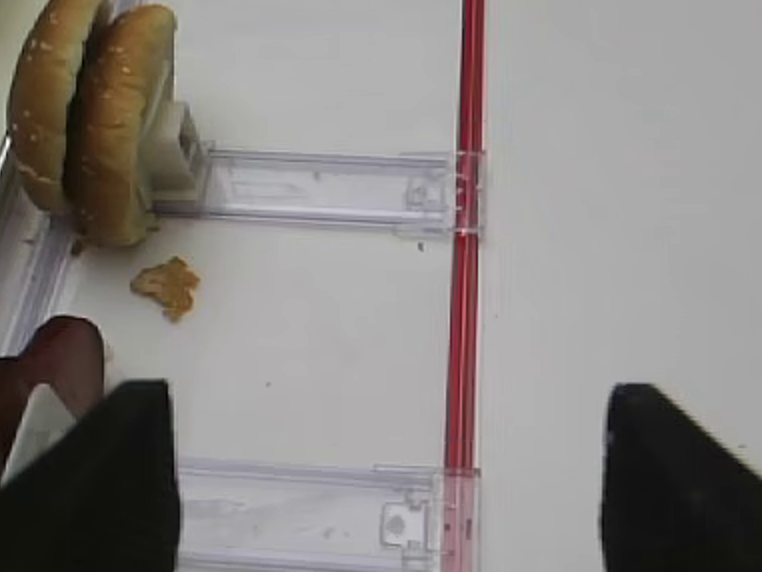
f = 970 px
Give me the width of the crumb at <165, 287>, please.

0.024 meters

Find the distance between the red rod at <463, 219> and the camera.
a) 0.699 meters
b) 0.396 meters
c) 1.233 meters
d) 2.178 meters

b

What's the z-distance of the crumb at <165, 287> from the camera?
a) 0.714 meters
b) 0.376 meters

b

